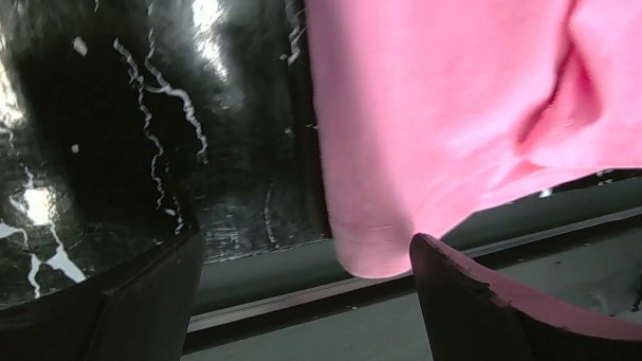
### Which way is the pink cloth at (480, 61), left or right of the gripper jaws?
right

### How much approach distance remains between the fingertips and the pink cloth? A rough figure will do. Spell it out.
fifty-six millimetres

